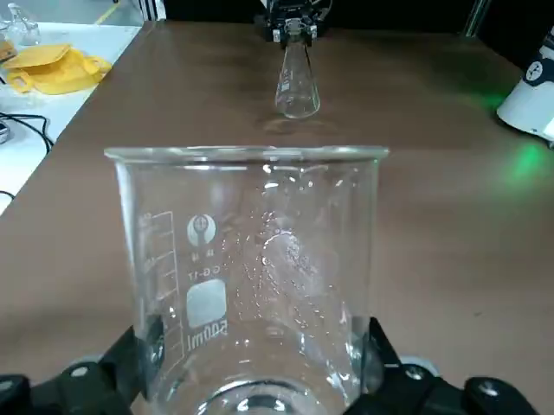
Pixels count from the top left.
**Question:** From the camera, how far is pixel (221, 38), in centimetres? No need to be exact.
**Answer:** 109 centimetres

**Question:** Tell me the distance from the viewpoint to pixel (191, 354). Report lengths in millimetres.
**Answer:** 173 millimetres

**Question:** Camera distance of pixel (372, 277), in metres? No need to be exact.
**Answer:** 0.45 metres

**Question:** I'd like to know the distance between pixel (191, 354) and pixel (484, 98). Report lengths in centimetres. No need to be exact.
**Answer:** 98 centimetres

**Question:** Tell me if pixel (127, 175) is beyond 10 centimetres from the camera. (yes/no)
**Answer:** yes

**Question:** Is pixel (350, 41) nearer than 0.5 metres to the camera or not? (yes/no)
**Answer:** no

